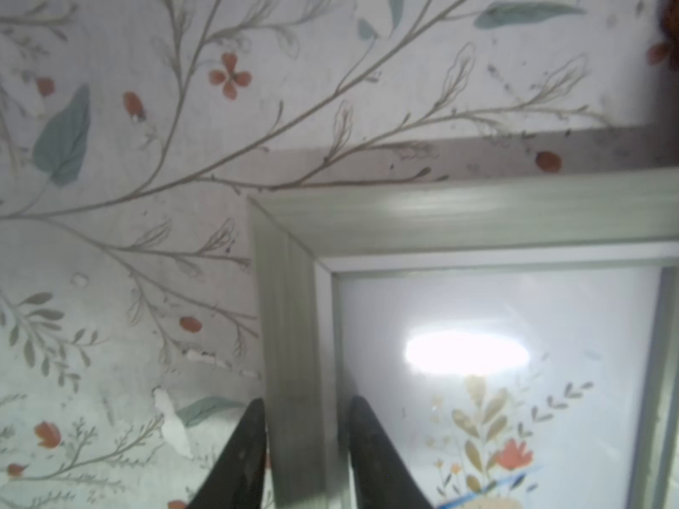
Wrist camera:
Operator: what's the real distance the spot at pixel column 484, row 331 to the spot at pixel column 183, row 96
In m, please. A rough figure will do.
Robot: about 0.12 m
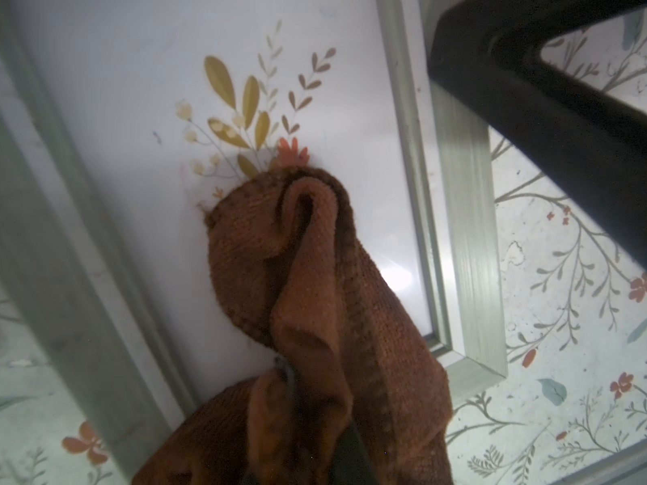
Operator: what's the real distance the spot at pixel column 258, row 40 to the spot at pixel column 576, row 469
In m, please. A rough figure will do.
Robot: about 0.29 m
